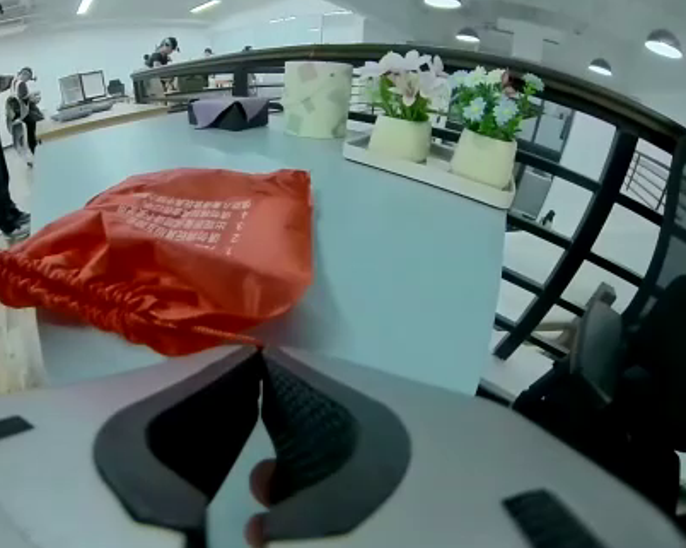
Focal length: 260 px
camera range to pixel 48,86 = 71 inches
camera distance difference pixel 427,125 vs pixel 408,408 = 14 inches
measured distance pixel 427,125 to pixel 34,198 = 28 inches
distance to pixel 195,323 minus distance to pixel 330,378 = 2 inches
